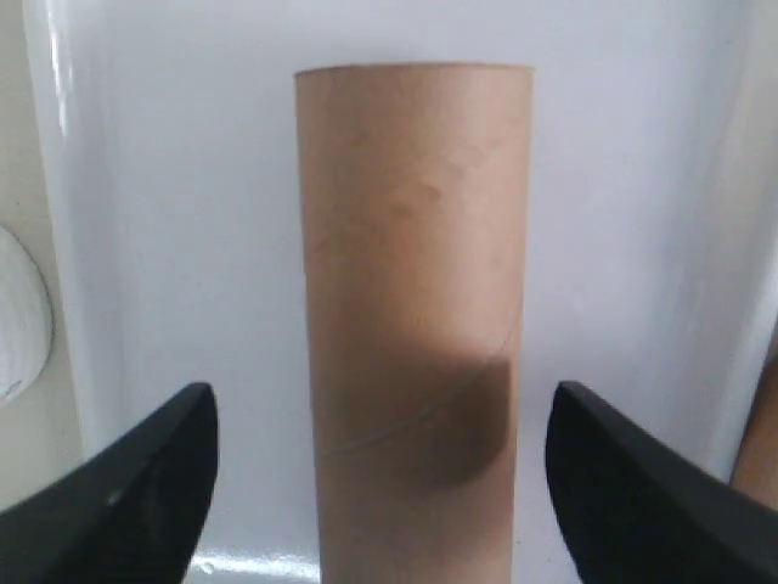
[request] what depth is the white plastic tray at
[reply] 6.6 in or so.
